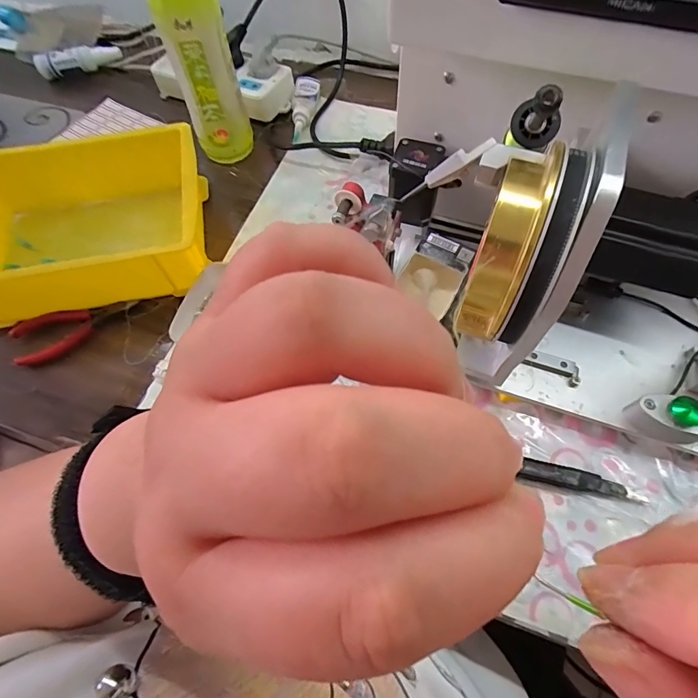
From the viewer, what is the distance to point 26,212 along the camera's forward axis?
52.3 cm

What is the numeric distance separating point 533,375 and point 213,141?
1.438 ft

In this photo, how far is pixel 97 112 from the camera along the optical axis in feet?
1.902

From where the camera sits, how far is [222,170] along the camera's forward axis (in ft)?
1.734

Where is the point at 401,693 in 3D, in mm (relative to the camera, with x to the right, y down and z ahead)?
(27, 175, 209)

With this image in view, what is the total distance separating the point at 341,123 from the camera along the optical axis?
0.550 meters

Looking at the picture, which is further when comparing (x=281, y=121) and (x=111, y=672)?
(x=281, y=121)

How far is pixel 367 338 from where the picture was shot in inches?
2.60

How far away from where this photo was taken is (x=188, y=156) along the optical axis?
42.8 cm

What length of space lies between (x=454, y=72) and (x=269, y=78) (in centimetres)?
32.2

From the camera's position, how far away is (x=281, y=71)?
543 mm

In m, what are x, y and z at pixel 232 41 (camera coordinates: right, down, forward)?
(-0.149, -0.394, 0.536)

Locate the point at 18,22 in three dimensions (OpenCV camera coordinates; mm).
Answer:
(-515, -510, 660)

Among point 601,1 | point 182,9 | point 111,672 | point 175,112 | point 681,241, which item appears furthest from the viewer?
point 175,112

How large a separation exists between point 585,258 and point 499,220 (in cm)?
4.7

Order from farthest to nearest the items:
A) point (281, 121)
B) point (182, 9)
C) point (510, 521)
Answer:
point (281, 121), point (182, 9), point (510, 521)

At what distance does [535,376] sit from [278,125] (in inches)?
17.94

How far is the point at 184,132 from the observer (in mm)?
443

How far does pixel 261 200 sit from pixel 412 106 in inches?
8.51

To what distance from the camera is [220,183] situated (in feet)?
1.726

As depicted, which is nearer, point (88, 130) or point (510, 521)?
point (510, 521)

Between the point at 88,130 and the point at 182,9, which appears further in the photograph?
the point at 88,130

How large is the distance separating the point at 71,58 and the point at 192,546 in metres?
0.819
